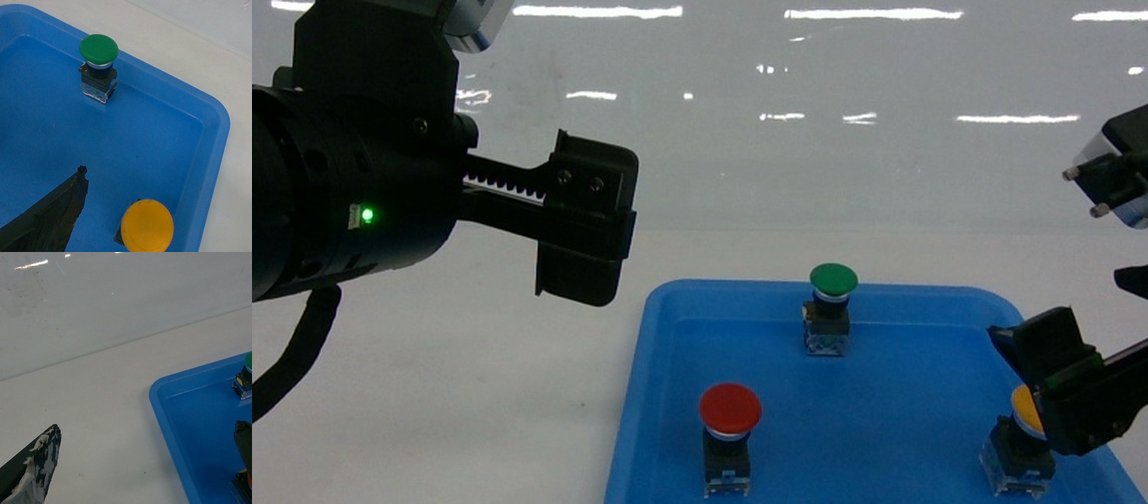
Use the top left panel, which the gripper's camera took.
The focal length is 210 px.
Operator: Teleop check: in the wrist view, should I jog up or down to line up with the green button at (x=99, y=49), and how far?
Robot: up by 0.037 m
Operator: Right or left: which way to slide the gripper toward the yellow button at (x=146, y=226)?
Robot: left
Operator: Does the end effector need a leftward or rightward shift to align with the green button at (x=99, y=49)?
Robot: left
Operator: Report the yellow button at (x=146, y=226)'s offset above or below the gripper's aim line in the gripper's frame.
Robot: down by 0.062 m
